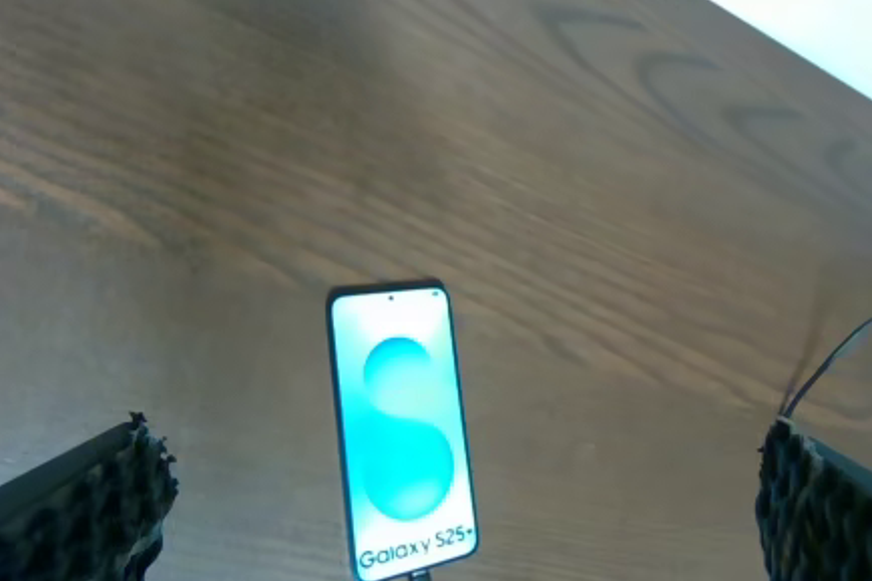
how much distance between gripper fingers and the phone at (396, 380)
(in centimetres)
28.6 centimetres.
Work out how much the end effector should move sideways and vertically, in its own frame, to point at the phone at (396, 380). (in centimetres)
4.3 centimetres left and 16.6 centimetres down.
